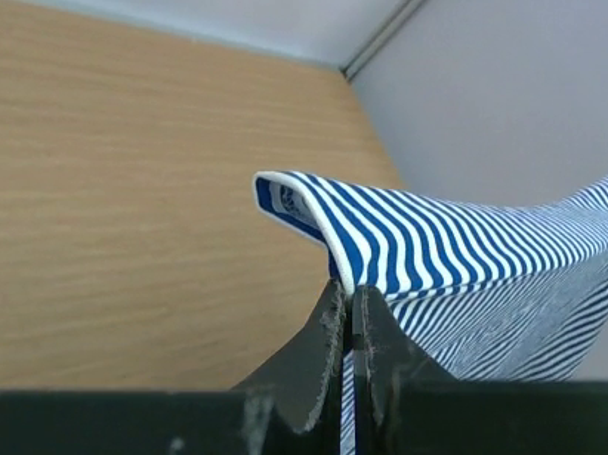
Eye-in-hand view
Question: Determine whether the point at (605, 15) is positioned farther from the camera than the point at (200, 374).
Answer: yes

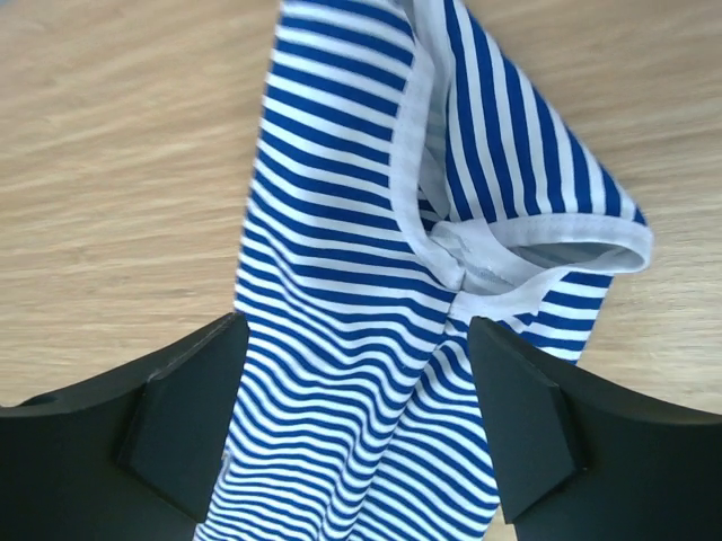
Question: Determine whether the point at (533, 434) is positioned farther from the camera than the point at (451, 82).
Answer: no

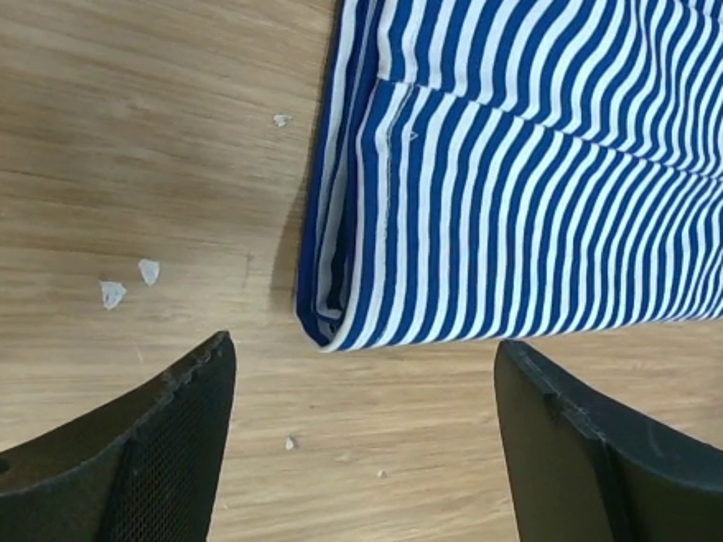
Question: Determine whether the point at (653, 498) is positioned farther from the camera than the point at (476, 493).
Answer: no

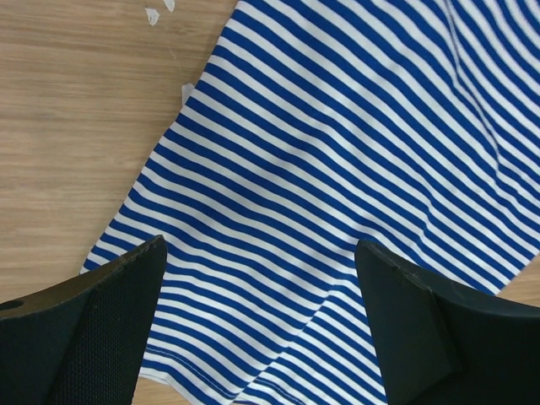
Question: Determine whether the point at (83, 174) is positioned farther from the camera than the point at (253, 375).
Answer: no

